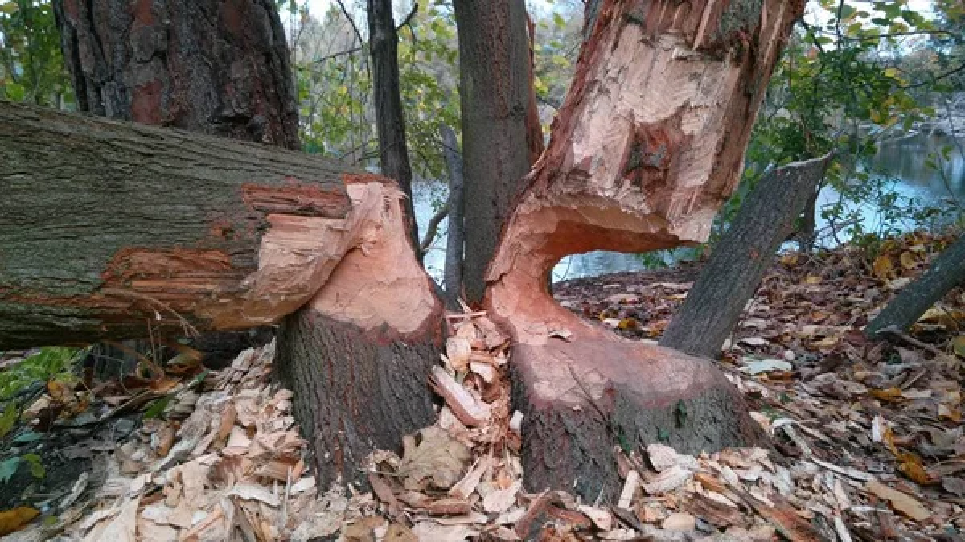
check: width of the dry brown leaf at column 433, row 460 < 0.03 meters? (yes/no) No
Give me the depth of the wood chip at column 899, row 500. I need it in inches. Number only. 34.5
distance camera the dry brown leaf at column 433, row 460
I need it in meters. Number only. 0.815
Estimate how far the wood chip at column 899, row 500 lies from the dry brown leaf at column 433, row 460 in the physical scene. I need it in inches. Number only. 20.9
